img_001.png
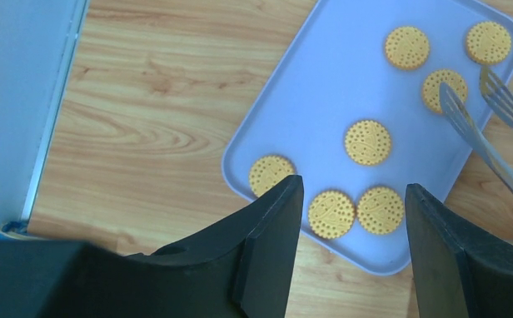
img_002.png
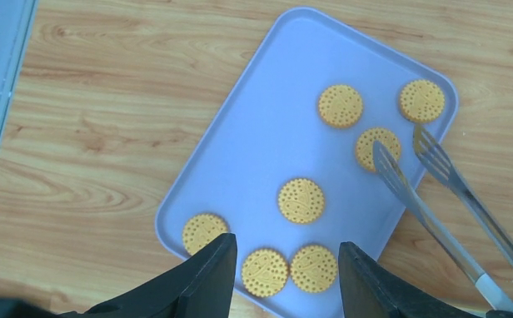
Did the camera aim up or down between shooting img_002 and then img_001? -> down
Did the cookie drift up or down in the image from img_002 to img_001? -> up
